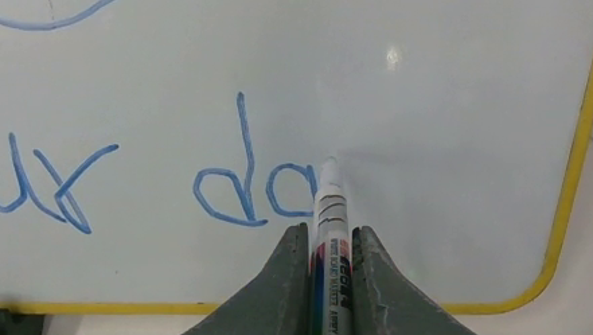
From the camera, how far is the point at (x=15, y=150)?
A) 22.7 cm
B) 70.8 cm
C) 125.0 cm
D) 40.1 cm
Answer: A) 22.7 cm
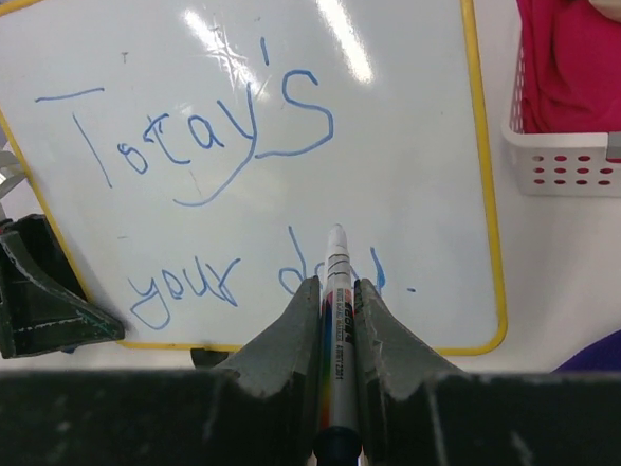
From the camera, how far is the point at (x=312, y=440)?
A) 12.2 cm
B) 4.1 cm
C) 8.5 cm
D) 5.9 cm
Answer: C) 8.5 cm
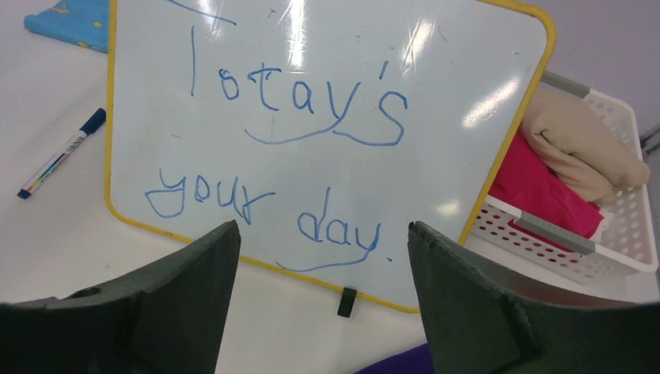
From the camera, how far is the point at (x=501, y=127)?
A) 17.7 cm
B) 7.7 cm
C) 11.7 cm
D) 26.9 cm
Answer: D) 26.9 cm
